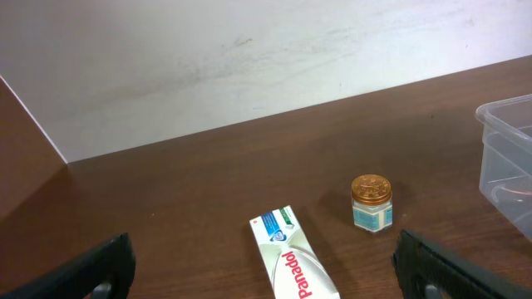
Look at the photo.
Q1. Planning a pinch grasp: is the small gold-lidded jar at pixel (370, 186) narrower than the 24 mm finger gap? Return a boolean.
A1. False

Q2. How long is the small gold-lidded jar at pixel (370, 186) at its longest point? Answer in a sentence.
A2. I'd guess 61 mm.

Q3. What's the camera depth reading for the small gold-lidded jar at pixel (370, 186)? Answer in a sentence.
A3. I'd estimate 277 mm.

